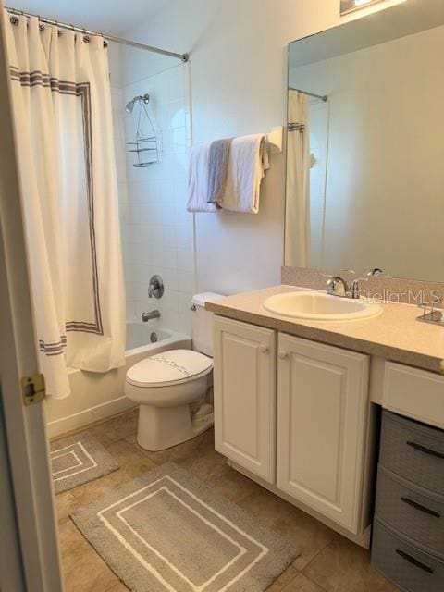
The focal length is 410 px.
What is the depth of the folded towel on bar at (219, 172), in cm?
220.9
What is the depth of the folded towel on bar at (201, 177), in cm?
234.4
